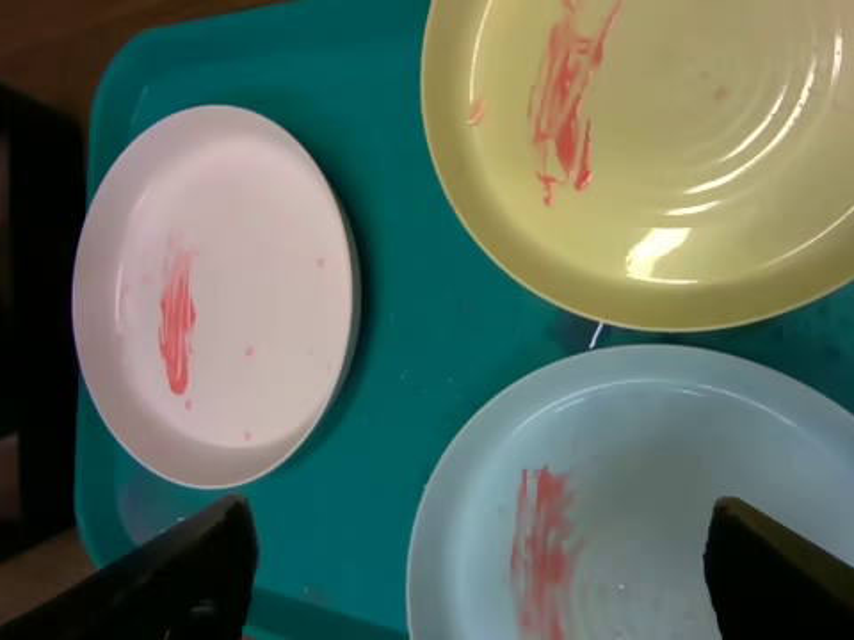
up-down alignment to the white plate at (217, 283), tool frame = down 3.7 cm
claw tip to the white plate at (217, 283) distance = 25.0 cm
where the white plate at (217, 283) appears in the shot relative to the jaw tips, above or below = above
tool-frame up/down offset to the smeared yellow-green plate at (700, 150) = up 4.0 cm
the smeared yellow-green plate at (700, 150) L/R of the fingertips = right
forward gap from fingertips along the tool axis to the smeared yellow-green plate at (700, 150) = 14.0 cm
